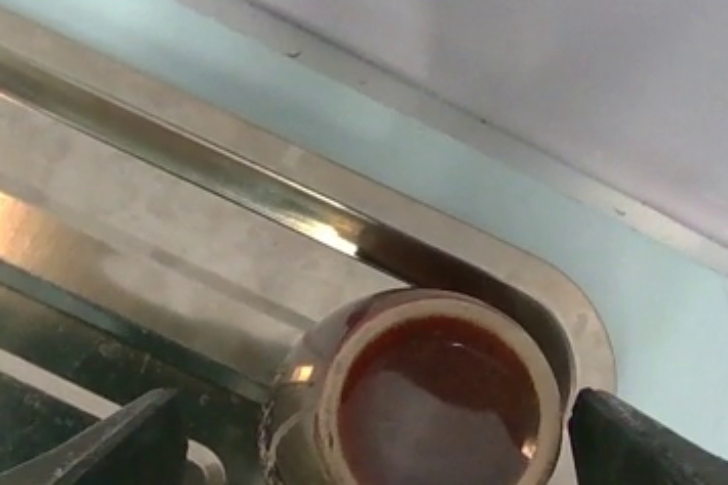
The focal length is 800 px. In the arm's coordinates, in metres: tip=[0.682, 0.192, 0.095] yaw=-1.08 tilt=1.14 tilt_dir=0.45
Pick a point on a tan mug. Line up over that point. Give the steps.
Tan mug: at (412, 410)
Where the gripper would land: (377, 409)
Gap right in the picture ~ 0.004 m
Gap up in the picture ~ -0.002 m
Picture right, in the arm's axes = (cos(yaw), sin(yaw)) = (cos(-1.08), sin(-1.08)) = (0.471, -0.882)
Picture up, in the arm's axes = (-sin(yaw), cos(yaw)) = (0.882, 0.471)
Move = gap right * picture right + gap up * picture up = 0.004 * (0.471, -0.882) + (-0.002) * (0.882, 0.471) = (0.000, -0.004) m
Target = tip + move = (0.682, 0.192) + (0.000, -0.004) = (0.682, 0.188) m
Length of the move = sqrt(0.000**2 + (-0.004)**2) = 0.004 m
Lined up already (within 0.02 m)? 0.004 < 0.02, so yes
